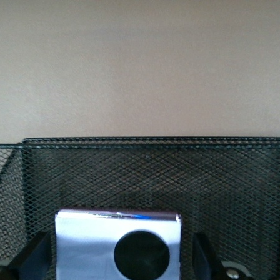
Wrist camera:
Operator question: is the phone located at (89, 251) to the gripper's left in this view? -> Yep.
